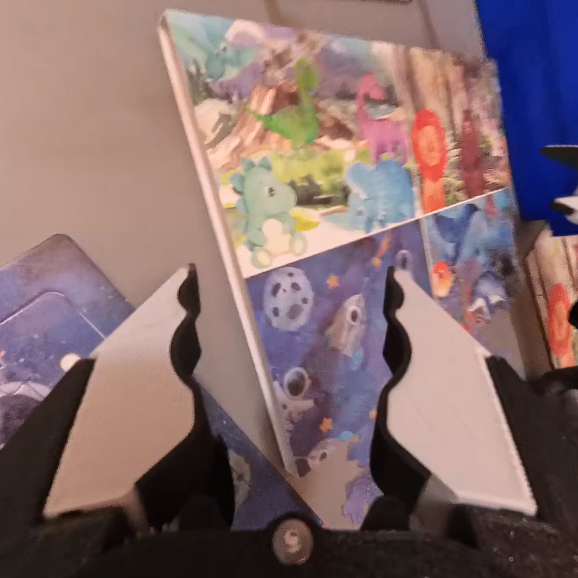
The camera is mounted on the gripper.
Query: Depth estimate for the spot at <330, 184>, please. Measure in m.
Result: 0.210 metres
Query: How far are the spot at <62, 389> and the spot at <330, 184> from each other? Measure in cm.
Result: 16.9 centimetres
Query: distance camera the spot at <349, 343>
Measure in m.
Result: 0.220 metres
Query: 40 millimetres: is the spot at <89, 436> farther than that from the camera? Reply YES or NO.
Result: YES
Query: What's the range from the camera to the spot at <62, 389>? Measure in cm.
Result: 8.1 centimetres
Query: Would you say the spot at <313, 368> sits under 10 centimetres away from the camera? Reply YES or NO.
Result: NO
